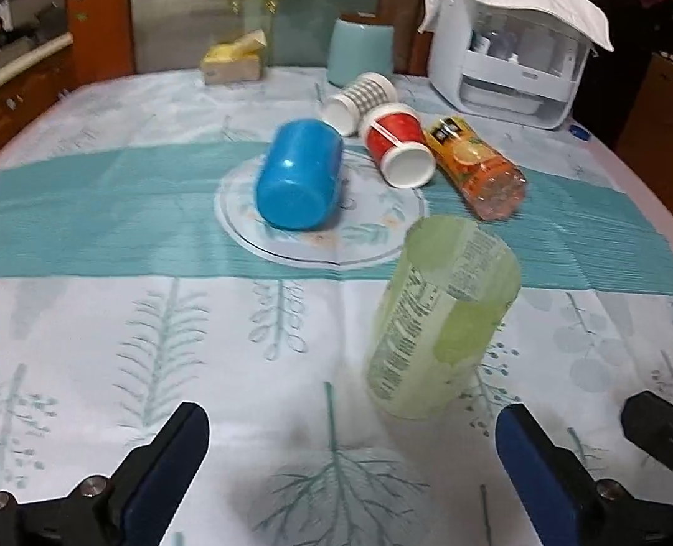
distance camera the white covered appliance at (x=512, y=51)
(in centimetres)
It's about 52.0 centimetres away.
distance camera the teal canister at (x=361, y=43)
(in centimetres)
It's about 54.5 centimetres away.
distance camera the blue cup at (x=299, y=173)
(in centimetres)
It's about 29.5 centimetres away.
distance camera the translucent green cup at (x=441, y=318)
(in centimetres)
It's about 15.4 centimetres away.
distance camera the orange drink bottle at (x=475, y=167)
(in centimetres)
It's about 34.2 centimetres away.
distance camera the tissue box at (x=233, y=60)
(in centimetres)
It's about 57.2 centimetres away.
